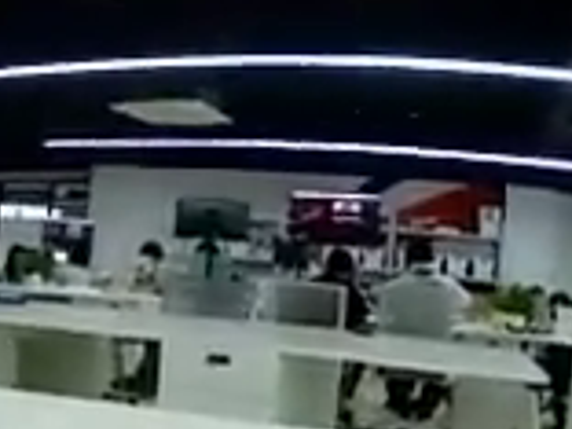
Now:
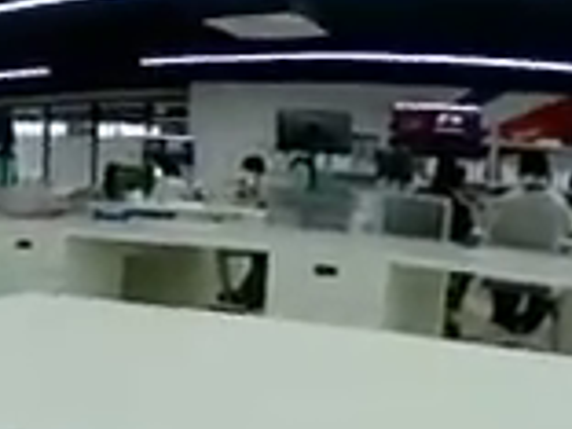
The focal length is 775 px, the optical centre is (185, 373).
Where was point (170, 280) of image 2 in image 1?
[64, 367]
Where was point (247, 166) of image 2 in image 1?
[145, 252]
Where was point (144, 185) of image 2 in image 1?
[43, 268]
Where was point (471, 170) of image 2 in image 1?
[367, 258]
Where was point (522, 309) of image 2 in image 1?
[416, 396]
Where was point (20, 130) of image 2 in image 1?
out of view
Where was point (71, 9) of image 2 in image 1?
out of view
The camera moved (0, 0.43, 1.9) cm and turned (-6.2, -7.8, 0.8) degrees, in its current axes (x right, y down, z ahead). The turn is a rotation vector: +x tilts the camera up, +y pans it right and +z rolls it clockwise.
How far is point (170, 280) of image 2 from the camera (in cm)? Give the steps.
Match in image 1: (64, 367)
Lens distortion: small
With the camera's turn undone = (64, 367) rotated by (6.2, 7.8, -0.8) degrees = (169, 284)
Disparity in y = 284 − 280 = 4 px, too small to triangulate
Estimated depth ≈ 328.0 cm
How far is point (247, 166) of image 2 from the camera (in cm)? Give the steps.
Match in image 1: (145, 252)
Lens distortion: small
With the camera's turn undone = (145, 252) rotated by (6.2, 7.8, -0.8) degrees = (249, 164)
Disparity in x = 249 − 247 = 2 px, too small to triangulate
Estimated depth ≈ 440.1 cm
